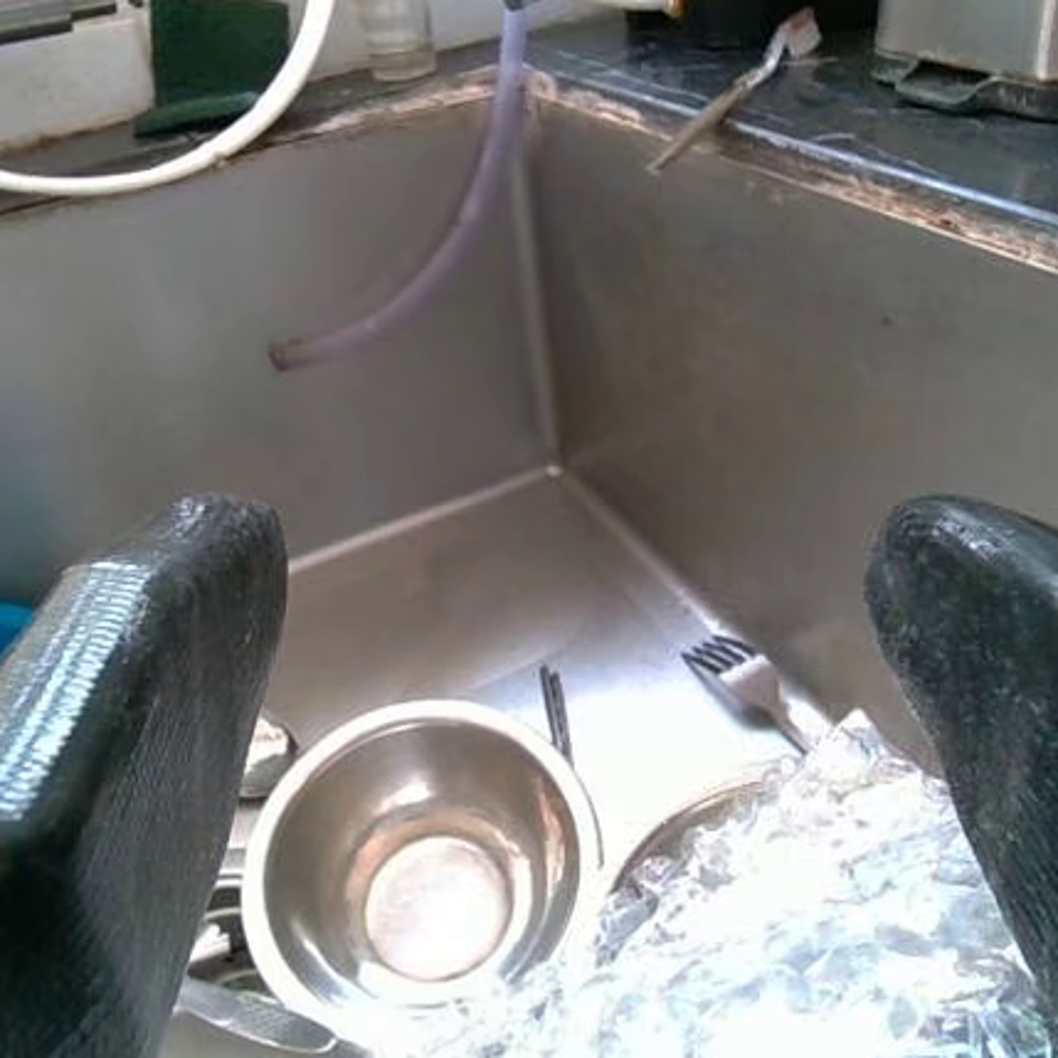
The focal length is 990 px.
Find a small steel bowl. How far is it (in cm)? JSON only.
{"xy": [420, 874], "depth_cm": 38.6}
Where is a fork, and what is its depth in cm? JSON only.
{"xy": [741, 674], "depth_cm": 43.1}
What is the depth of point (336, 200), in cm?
46.5
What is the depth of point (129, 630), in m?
0.067
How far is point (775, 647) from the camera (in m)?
0.428
